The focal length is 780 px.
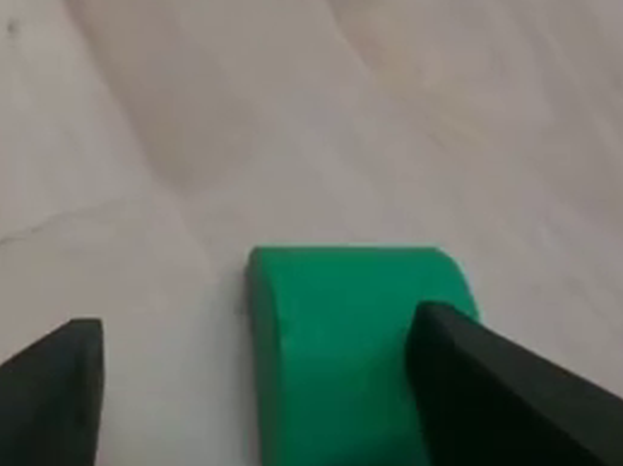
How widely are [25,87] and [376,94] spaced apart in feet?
0.205

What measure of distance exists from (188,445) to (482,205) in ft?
0.211

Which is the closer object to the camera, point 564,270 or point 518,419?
point 518,419

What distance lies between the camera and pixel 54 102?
13.0 centimetres

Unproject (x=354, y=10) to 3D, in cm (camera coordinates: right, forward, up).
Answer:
(0.8, 15.0, 4.2)

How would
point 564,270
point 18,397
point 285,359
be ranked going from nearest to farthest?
point 18,397, point 285,359, point 564,270

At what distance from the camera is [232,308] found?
12.3 centimetres

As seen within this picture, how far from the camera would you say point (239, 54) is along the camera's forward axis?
142mm

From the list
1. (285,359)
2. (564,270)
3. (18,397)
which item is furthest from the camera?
(564,270)

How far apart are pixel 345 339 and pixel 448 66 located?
0.063 metres

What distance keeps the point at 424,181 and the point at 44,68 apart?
0.069m

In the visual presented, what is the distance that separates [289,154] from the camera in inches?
5.34

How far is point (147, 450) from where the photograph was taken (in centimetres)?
11.2

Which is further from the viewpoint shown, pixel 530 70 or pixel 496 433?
pixel 530 70

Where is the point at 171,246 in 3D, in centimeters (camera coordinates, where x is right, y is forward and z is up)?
(-2.3, 12.5, -0.2)

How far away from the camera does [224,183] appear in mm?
131

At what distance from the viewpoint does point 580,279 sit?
0.452 ft

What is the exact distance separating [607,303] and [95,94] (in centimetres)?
9.3

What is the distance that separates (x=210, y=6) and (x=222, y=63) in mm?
13

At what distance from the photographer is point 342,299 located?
11.4 centimetres

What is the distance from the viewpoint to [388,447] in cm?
11.2

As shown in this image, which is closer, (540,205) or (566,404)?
(566,404)

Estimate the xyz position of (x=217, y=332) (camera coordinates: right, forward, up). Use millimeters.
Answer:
(-15, 121, -15)
